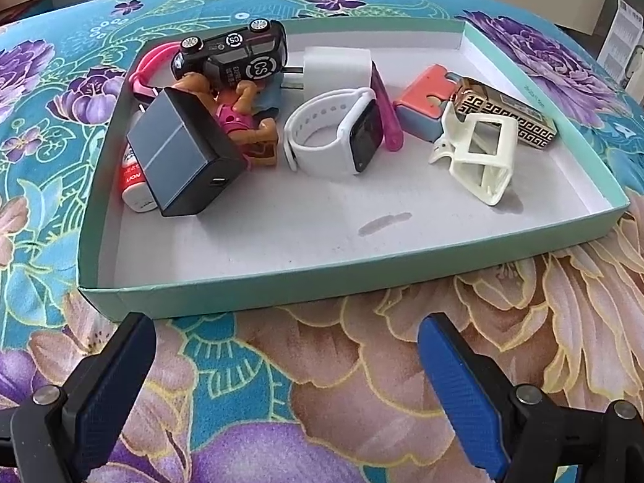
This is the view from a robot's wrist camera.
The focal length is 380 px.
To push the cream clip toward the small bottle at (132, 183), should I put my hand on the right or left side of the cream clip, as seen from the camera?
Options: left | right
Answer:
right
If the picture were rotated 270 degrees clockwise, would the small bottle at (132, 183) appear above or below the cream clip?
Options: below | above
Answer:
below
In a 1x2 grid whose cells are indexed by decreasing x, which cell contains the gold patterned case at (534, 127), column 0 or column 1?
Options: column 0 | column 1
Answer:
column 0
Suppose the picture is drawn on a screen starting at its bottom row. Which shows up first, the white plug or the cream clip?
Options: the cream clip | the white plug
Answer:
the cream clip
